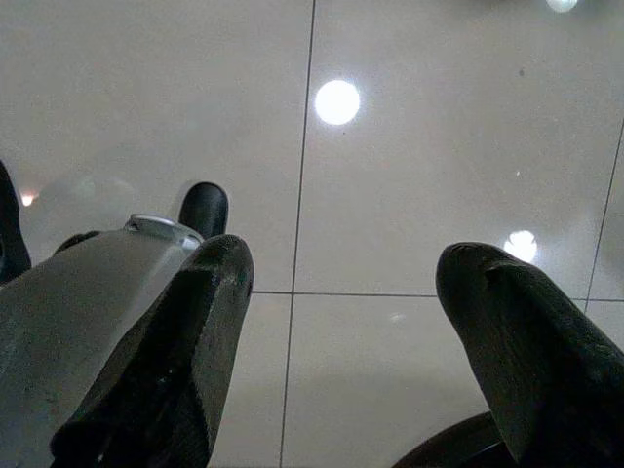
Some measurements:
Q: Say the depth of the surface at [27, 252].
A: About 556 mm
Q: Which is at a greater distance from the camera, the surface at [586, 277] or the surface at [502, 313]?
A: The surface at [586, 277]
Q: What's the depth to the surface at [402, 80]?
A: About 601 mm
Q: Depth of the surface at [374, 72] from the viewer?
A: About 595 mm
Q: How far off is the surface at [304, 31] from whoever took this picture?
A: About 573 mm
